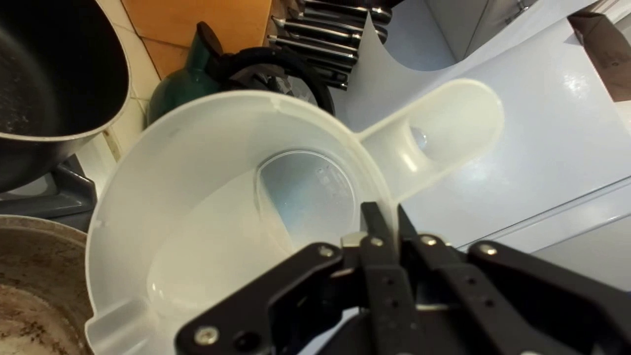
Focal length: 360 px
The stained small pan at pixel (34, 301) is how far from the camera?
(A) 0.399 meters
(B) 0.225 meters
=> B
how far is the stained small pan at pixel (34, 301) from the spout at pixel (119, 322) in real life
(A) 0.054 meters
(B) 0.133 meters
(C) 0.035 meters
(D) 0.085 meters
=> D
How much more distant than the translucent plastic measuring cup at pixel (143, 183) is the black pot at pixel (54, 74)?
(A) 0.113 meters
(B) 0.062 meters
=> A
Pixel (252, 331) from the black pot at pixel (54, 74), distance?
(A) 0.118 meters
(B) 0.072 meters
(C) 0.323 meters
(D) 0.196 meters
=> C
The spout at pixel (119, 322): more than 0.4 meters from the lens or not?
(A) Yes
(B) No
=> B
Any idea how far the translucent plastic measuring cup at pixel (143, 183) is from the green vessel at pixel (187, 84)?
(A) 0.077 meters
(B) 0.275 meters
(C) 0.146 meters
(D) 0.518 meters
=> B
